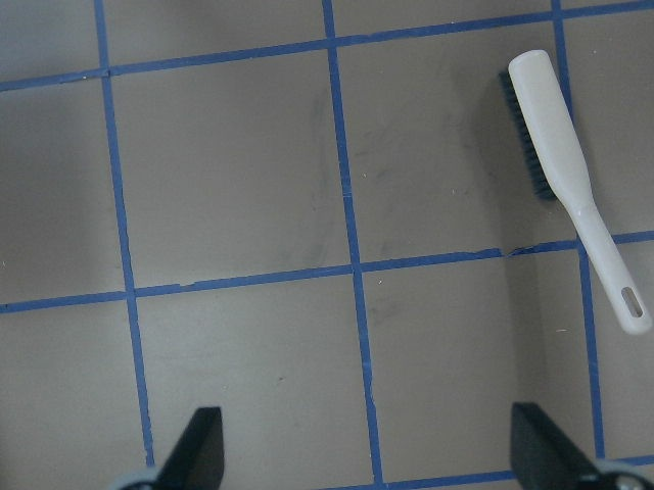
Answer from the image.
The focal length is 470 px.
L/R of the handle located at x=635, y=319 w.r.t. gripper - Right.
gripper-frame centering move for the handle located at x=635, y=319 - 25.0 cm right, 3.0 cm down.
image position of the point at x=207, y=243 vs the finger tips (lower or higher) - Higher.
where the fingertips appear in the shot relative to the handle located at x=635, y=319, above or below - Below.
